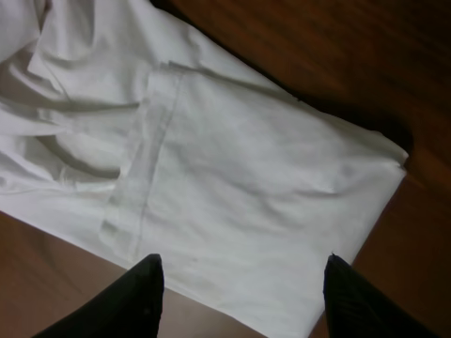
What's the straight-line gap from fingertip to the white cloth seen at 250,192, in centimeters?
15.1 cm.
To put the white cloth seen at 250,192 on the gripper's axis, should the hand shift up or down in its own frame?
Down.
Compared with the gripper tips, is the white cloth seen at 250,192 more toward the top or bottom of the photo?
Top.
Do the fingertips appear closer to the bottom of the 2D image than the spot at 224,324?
No.
